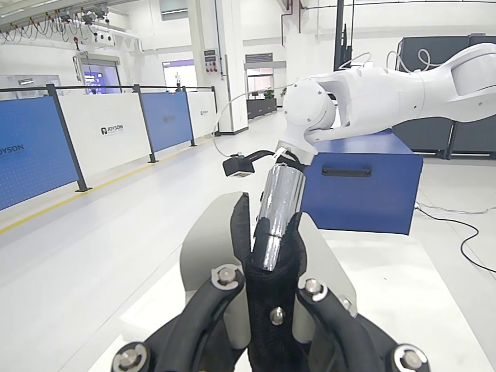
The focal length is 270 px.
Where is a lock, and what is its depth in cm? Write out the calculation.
Position in the image: (280, 207)
Edge pixels: (258, 214), (290, 220)
Size in pixels = sqrt((290 - 258)^2 + (220 - 214)^2) = 33 px
Actual size: about 1.6 cm
Distance = focal length * actual size / size in pixels = 270 * 1.6 / 33 = 13.1 cm
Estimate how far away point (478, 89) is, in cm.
41.7
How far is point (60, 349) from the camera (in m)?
1.143
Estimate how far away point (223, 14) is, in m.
4.832
